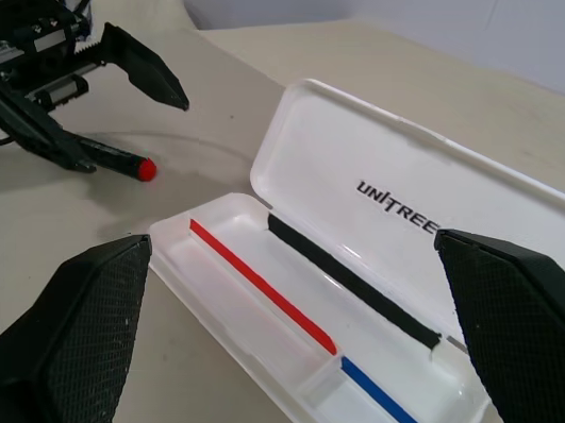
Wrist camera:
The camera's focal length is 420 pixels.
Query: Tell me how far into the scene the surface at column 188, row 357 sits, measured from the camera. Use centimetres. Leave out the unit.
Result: 22.3
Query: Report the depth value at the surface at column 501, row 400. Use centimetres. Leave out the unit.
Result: 7.7
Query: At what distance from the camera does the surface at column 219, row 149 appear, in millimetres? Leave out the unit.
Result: 402
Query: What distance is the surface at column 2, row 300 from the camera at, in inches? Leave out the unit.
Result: 9.1
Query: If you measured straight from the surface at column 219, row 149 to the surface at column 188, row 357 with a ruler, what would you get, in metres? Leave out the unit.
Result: 0.227
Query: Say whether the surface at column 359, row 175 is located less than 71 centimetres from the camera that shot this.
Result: Yep
